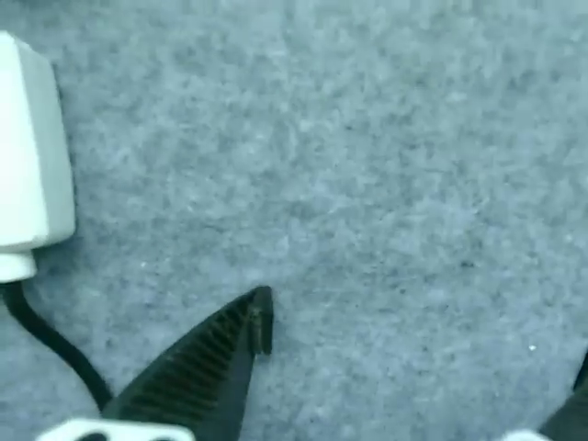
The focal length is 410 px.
- Work out how far the surface at (292, 49) is from the camera's viewpoint.
- Around 11.4 cm.
- What depth would a depth sensor at the camera report for the surface at (23, 302)?
- Around 11.1 cm.
- what is distance of the surface at (238, 282) to the camera
- Around 11.9 cm.
